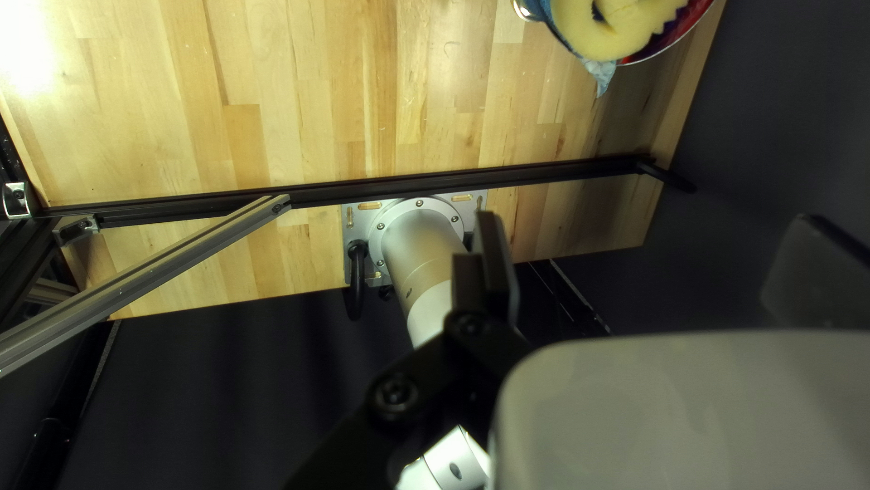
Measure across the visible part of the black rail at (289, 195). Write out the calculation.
True span ≈ 73.2 cm
Edges: (41, 210), (674, 172)
Span in pixels = √((674 − 41)² + (210 − 172)²) = 634 px
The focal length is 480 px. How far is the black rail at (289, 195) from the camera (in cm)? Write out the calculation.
Depth = focal length × true span / span in pixels = 480 × 73.2 / 634 = 55.4 cm
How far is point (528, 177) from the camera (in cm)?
61.3
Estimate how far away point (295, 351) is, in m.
0.82
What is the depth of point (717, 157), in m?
0.62
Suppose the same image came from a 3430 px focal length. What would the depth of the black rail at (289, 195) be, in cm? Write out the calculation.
Depth = focal length × true span / span in pixels = 3430 × 73.2 / 634 = 396.0 cm
